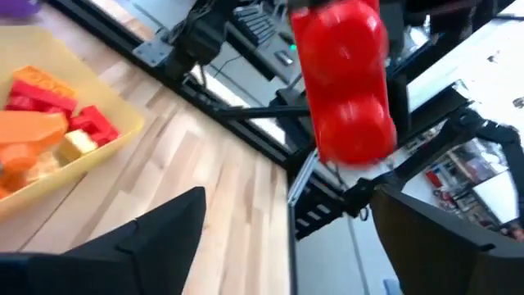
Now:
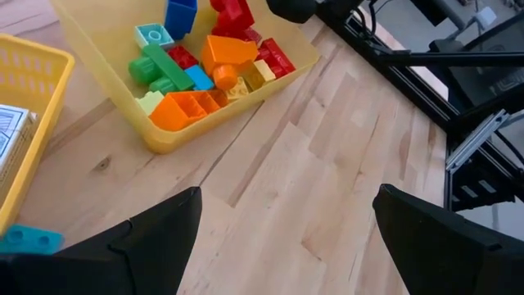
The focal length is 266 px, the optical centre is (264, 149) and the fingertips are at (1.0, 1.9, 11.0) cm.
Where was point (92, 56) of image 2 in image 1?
out of view
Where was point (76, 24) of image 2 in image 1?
out of view
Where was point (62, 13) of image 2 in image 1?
out of view
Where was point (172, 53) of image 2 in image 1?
out of view
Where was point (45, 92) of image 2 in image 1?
out of view
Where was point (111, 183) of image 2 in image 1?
out of view
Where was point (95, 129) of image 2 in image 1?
out of view
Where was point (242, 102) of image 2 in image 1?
[50, 180]
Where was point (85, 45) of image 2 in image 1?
out of view
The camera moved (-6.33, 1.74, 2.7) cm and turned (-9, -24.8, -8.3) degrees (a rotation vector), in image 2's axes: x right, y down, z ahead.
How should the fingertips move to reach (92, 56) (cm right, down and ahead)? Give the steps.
Same point in image 1: out of view, so can't triangulate
Depth by eye ~ 24.0 cm
Right of the camera ~ -15.7 cm
Down from the camera ~ -8.5 cm
From the fingertips = (right, down, depth) - fingertips = (-15.7, -8.5, 24.0) - (1.0, 1.9, 11.0) = (-16.7, -10.4, 13.0) cm
If I closed now, would that point be between the fingertips? no
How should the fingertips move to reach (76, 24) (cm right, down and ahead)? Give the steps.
Same point in image 1: out of view, so can't triangulate
Depth by eye ~ 22.6 cm
Right of the camera ~ -16.2 cm
Down from the camera ~ -10.8 cm
From the fingertips = (right, down, depth) - fingertips = (-16.2, -10.8, 22.6) - (1.0, 1.9, 11.0) = (-17.2, -12.7, 11.6) cm
If I closed now, would that point be between the fingertips? no
